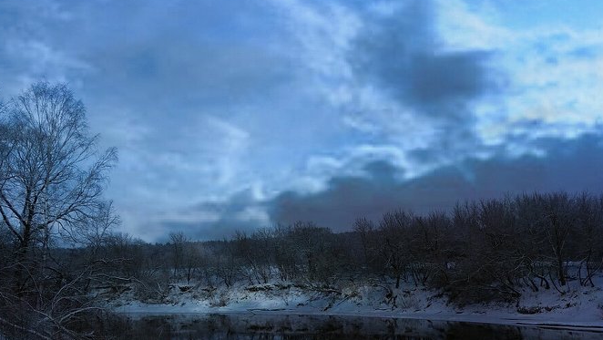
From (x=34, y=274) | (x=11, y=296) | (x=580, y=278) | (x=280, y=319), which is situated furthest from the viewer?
(x=280, y=319)

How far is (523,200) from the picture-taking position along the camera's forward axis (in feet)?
224

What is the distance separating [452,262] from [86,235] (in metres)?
51.2

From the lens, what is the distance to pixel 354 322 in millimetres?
60490

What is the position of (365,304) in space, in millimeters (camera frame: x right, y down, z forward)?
(8794, 18612, 73274)

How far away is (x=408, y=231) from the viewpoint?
74.9 m

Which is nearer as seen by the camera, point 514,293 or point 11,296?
point 11,296

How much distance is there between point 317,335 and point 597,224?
109 feet

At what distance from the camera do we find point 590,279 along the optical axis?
180 ft

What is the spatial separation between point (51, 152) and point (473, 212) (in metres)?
58.1

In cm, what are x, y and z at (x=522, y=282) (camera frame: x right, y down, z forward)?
(2466, 1260, 6015)

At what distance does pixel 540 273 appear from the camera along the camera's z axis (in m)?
58.7

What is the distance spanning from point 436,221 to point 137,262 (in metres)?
53.3

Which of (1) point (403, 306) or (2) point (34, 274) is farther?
(1) point (403, 306)

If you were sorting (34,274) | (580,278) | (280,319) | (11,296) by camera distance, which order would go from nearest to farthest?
(11,296)
(34,274)
(580,278)
(280,319)

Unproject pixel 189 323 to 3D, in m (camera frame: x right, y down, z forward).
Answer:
(-13.12, 17.87, 61.44)

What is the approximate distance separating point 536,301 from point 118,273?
4598 centimetres

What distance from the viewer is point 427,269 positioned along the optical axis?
68895mm

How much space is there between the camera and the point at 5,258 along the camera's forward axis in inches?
1000

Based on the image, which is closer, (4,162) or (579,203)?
(4,162)

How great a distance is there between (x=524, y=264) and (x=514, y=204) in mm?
12055

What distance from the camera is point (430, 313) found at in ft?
209

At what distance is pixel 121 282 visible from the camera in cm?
2608
